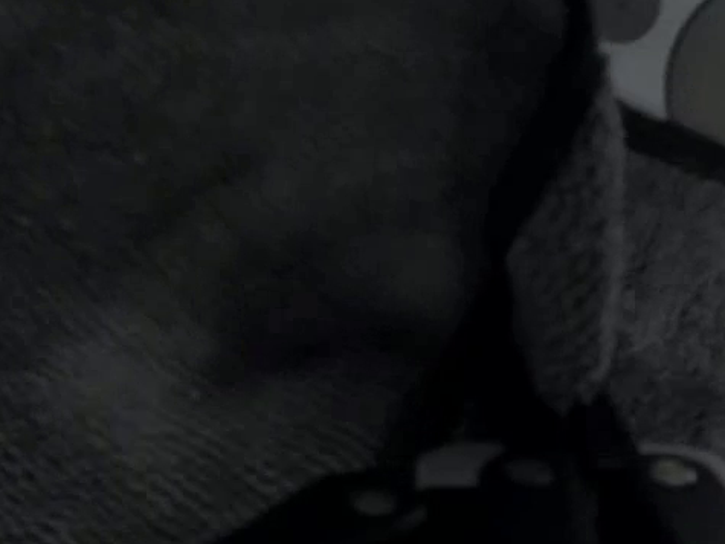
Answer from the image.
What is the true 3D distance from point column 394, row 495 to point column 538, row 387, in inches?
1.5
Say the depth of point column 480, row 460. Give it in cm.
13.3
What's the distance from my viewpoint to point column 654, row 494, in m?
0.125
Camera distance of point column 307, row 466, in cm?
15.5
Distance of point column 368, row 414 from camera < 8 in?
yes
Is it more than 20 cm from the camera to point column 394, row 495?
no
